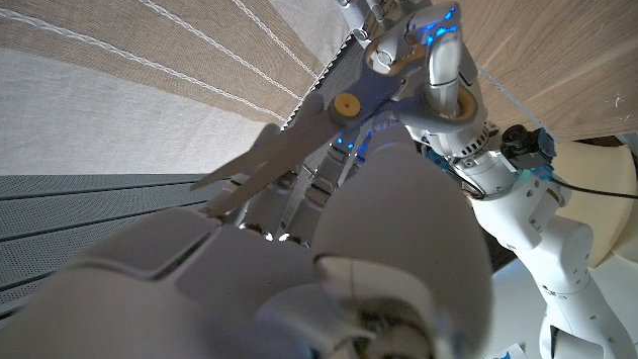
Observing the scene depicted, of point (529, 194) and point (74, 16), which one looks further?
point (74, 16)

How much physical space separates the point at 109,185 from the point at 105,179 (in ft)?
0.11

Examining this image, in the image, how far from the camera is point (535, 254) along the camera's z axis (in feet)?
0.87

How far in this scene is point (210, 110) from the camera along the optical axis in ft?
2.39

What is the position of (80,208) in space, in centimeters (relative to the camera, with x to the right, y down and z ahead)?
(-115.4, 13.3, 111.0)

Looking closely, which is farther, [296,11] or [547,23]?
[296,11]

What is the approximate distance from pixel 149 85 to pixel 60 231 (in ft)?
3.28

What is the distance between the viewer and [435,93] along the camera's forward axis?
0.15 m

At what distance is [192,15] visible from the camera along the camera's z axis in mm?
515

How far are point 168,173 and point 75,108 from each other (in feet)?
1.06

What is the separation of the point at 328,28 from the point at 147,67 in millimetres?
609

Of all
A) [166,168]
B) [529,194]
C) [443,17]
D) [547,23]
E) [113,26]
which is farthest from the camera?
[166,168]

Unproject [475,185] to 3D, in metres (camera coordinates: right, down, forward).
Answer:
(0.174, 0.007, 0.245)

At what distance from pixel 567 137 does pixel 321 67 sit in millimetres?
812

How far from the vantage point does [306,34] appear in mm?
800

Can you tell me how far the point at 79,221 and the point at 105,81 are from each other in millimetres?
1003

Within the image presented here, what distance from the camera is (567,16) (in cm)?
28.2

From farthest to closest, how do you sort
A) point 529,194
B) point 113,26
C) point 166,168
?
1. point 166,168
2. point 113,26
3. point 529,194

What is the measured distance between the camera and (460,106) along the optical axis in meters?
0.16

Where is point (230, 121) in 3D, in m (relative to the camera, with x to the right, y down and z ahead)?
(-0.319, -0.190, 0.822)

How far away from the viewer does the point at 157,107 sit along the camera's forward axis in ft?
1.98

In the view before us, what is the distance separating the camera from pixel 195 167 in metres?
0.86
